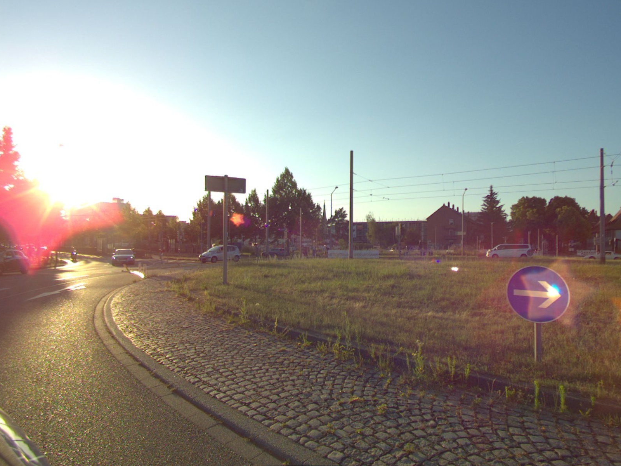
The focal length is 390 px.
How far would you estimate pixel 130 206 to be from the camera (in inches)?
2412

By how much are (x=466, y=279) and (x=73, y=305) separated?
1087cm

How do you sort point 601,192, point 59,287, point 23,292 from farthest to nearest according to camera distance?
point 601,192 → point 59,287 → point 23,292

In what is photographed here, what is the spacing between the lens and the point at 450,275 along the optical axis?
42.8 feet

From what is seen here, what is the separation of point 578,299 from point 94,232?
8360 cm

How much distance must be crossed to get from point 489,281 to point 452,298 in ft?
12.8

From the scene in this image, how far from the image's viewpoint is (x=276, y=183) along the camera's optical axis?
6916cm

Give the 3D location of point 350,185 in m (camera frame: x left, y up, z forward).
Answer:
(-3.19, 3.64, 30.60)

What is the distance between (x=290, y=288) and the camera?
10.3m

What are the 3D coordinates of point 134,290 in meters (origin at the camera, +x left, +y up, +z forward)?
(5.40, -1.71, 11.93)

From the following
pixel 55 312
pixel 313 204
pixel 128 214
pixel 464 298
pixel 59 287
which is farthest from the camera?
pixel 313 204

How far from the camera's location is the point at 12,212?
94.7 feet

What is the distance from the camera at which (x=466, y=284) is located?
10.6 metres

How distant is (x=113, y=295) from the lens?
36.1 feet

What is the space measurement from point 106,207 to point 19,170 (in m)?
40.5

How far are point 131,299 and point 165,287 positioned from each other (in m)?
2.45

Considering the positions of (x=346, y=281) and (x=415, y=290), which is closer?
(x=415, y=290)

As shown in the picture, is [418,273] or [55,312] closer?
[55,312]

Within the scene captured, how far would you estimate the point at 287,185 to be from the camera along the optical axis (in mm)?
67620

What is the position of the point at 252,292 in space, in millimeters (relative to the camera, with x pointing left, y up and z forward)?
(1365, -1348, 9067)

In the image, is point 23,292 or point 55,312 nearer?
point 55,312

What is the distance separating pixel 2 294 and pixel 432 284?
1329 centimetres

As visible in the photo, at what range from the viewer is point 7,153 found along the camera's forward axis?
97.9 feet
